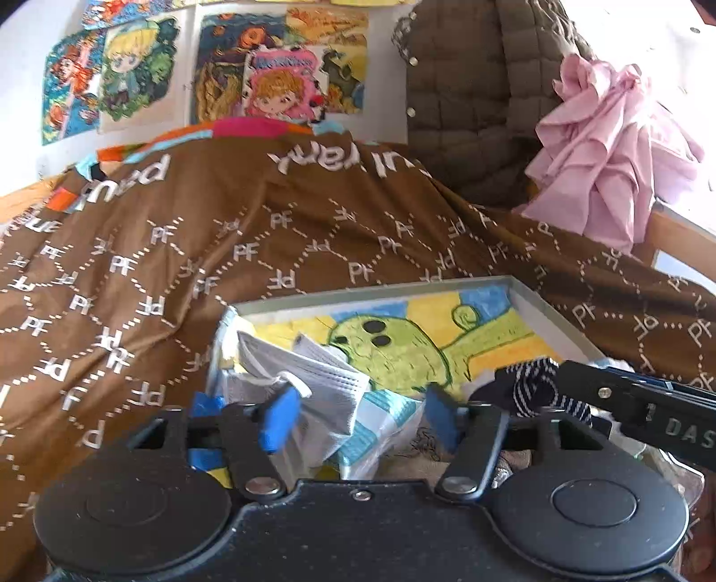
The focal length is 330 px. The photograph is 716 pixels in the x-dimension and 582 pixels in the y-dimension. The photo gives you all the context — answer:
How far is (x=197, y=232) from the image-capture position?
0.41 meters

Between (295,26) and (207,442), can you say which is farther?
(295,26)

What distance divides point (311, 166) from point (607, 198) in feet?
1.53

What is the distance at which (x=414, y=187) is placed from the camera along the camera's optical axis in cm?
51.4

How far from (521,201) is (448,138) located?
21.8 centimetres

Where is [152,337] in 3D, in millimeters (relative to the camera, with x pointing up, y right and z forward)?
(-32, -227, 311)

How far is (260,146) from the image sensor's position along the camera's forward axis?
0.53 m

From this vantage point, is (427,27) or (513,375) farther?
(427,27)

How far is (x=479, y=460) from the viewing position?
0.223ft

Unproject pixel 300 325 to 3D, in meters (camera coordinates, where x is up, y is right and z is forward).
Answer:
(-0.019, -0.068, 0.363)

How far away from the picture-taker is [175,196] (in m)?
0.43

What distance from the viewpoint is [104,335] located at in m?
0.28

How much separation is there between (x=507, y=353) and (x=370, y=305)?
0.16 meters

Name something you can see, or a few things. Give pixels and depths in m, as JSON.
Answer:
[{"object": "brown blanket", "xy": [223, 233], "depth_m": 0.422}, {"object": "shallow grey box", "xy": [371, 293], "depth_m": 0.387}, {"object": "sock", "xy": [532, 384], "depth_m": 0.181}, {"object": "quilted jacket", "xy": [470, 103], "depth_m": 0.609}, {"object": "pink garment", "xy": [617, 148], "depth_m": 0.352}]

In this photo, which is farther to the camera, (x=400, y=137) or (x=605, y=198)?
(x=400, y=137)

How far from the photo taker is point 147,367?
0.911 ft

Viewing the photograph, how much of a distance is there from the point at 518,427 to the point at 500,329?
0.981 feet

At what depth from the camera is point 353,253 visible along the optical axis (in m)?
0.44
